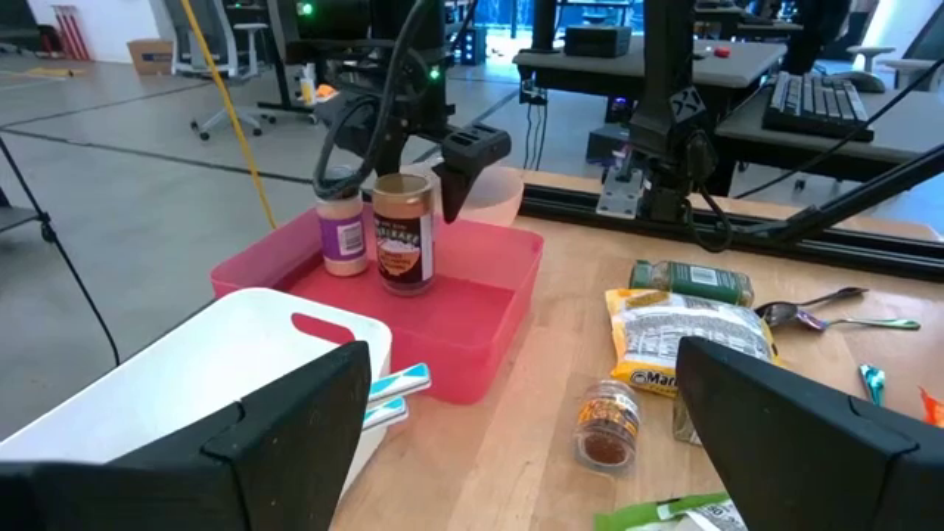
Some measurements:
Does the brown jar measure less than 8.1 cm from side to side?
yep
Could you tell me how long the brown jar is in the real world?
about 11.8 cm
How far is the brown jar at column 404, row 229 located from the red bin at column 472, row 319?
about 10.7 cm
